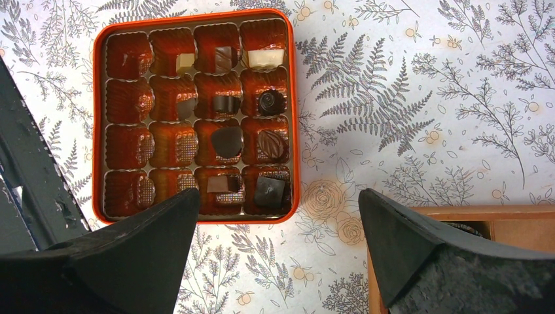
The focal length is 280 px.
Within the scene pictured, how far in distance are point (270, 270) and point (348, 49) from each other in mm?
240

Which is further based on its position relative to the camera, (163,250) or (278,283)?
(278,283)

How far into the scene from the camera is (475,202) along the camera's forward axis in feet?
0.881

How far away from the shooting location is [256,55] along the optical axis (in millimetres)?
275

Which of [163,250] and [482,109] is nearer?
[163,250]

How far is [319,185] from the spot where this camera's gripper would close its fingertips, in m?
0.143

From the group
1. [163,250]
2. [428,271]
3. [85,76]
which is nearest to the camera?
[428,271]

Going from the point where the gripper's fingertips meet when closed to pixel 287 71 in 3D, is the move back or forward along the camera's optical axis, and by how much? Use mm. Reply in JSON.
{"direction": "forward", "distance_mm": 92}

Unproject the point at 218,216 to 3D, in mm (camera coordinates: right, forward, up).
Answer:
(-52, 242, -48)

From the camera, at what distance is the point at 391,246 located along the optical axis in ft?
0.351

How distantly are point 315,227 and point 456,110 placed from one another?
0.593ft

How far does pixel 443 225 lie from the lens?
3.64 inches

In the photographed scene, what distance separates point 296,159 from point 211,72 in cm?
12.8

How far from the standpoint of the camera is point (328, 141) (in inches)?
11.33

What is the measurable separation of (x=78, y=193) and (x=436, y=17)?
42.7 centimetres

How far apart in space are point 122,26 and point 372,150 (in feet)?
0.865

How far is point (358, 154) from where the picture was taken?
284 millimetres

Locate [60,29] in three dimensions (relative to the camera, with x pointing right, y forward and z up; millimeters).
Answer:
(-261, 332, 156)

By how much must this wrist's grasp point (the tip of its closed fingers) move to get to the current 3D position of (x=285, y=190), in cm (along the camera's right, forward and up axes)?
(0.5, 12.1, -1.1)

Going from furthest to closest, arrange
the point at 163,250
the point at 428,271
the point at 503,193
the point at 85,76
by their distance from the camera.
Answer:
the point at 85,76
the point at 503,193
the point at 163,250
the point at 428,271

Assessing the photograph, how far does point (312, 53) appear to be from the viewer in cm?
29.5

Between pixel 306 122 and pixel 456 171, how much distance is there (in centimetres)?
15.3

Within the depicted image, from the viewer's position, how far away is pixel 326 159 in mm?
287

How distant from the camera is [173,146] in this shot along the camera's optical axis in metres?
0.287

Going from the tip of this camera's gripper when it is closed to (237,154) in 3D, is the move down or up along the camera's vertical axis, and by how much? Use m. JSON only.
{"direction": "up", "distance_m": 0.024}

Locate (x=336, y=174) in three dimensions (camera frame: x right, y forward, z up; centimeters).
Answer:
(5.6, 28.5, -1.4)

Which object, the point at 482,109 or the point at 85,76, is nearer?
the point at 482,109
